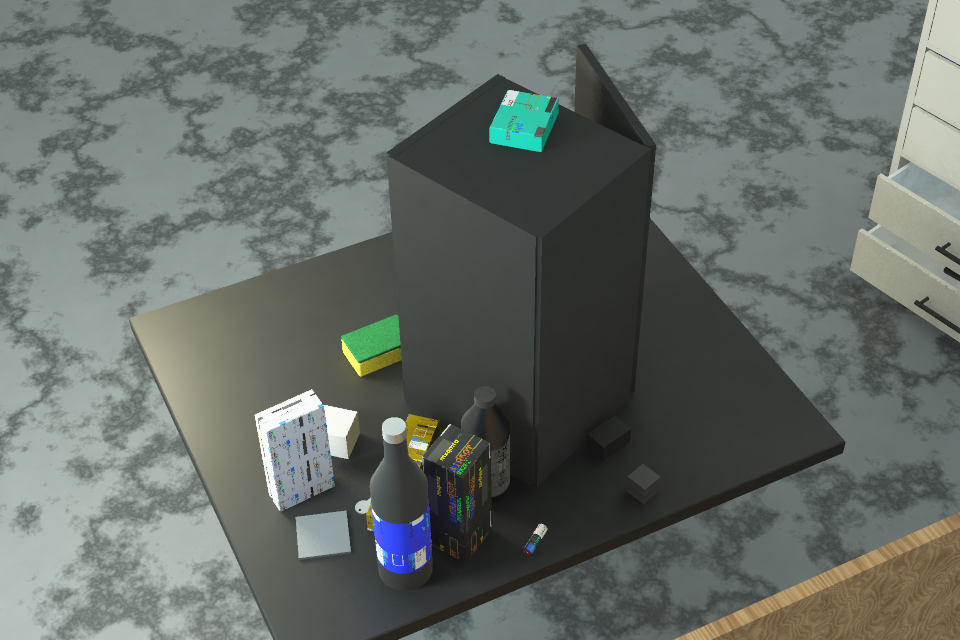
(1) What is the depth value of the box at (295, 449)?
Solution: 2.09 metres
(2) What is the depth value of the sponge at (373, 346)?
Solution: 2.34 metres
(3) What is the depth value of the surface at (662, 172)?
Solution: 3.74 metres
